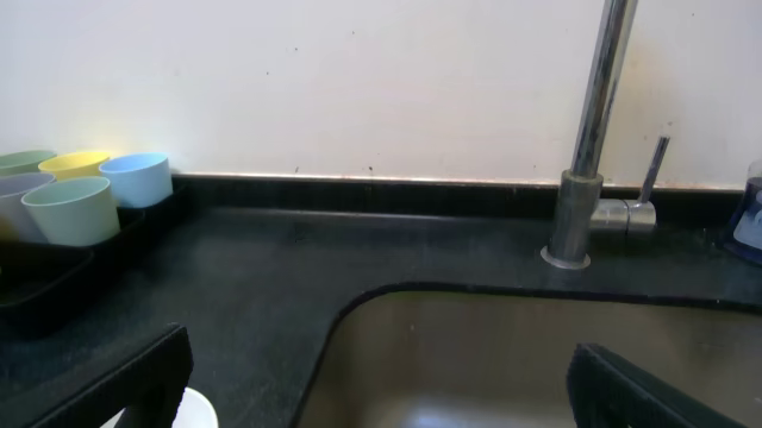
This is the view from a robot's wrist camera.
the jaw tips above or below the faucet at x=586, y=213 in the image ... below
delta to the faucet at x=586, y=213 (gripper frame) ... 198 mm right / 103 mm down / 269 mm forward
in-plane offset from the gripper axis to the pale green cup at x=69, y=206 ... 311 mm left / 97 mm down
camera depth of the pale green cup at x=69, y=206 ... 382 mm
